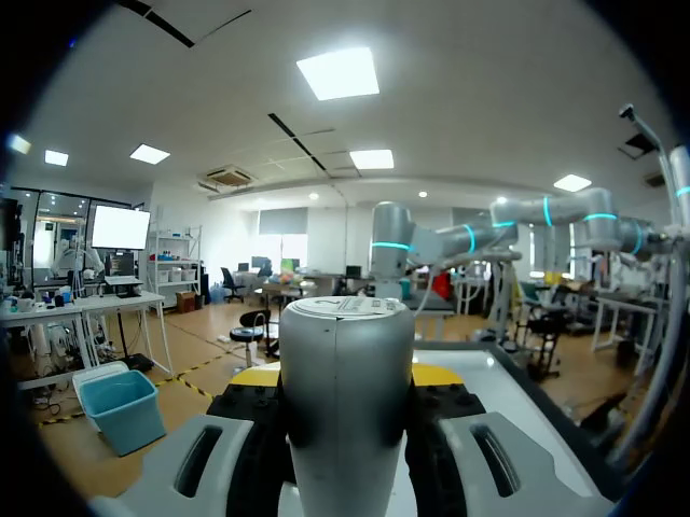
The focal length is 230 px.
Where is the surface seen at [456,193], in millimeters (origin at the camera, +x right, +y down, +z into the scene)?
(2116, -1463, 4051)

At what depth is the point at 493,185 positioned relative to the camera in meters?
3.434

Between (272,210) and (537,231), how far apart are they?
6.125 meters

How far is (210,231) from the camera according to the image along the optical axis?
4.611 meters

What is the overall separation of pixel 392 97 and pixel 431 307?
1.942m

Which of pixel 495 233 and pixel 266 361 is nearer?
pixel 495 233

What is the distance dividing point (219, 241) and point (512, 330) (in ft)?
19.681

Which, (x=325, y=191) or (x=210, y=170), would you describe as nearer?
(x=210, y=170)

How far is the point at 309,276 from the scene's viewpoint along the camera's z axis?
16.447 ft

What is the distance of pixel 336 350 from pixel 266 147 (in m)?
3.341

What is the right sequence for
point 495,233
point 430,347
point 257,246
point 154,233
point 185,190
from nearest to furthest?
point 495,233
point 430,347
point 154,233
point 185,190
point 257,246

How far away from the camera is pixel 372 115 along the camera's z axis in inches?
82.01

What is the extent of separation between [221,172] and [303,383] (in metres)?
4.328

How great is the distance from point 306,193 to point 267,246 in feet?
5.497

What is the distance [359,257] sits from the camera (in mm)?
4866

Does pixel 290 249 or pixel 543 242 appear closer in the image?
pixel 543 242

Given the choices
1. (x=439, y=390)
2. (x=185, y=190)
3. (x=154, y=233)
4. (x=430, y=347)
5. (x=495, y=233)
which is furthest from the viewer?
(x=185, y=190)

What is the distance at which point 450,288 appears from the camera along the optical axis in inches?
162.18

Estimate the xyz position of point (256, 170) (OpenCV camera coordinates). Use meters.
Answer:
(-1.654, -1.682, 3.515)

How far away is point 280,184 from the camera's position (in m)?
4.255

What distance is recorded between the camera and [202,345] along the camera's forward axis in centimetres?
224.3

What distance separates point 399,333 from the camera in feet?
0.248

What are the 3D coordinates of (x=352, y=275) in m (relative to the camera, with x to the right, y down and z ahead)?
(0.032, 0.182, 4.767)
